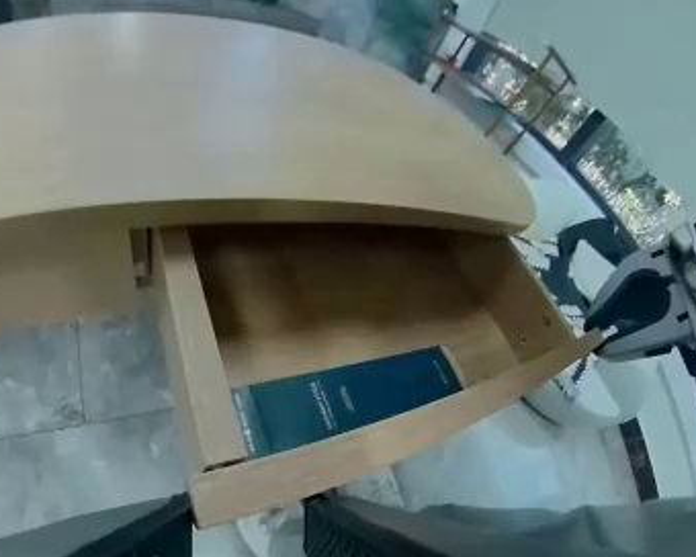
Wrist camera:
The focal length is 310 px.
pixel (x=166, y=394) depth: 43 centimeters.
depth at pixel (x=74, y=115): 13 centimeters.
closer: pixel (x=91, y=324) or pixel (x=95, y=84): Pixel (x=95, y=84).
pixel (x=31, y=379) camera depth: 32 centimeters.
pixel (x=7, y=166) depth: 9 centimeters.
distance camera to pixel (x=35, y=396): 31 centimeters.
